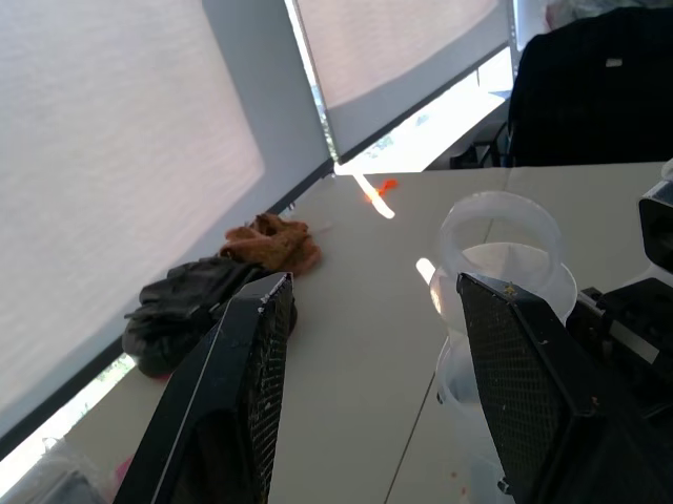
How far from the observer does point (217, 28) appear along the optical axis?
84.5 centimetres

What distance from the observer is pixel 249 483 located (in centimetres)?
6.6

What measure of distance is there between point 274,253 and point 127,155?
0.340 m

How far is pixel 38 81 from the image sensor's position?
611 mm

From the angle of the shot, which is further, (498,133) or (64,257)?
(498,133)

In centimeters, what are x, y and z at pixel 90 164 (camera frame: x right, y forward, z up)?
(-40.1, 68.1, 14.9)

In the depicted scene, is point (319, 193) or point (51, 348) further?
point (319, 193)

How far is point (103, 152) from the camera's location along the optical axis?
695 millimetres

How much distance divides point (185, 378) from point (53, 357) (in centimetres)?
74.3

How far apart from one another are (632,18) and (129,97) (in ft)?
4.082

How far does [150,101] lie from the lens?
753 mm

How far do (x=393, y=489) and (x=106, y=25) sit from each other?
30.84 inches

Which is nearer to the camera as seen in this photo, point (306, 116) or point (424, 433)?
point (424, 433)

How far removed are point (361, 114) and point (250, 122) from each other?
428 mm

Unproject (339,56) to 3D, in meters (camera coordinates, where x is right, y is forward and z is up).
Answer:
(0.013, 1.138, 0.546)

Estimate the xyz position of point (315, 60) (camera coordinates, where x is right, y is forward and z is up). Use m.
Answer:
(-0.048, 1.082, 0.508)

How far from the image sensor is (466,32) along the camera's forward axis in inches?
60.93

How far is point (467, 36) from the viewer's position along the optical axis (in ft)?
5.116

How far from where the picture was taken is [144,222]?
0.768m

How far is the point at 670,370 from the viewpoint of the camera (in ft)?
0.486

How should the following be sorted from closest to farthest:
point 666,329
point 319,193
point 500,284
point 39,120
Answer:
point 500,284 → point 666,329 → point 39,120 → point 319,193

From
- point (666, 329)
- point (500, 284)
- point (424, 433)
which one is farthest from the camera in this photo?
point (424, 433)

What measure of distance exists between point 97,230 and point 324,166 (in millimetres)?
656
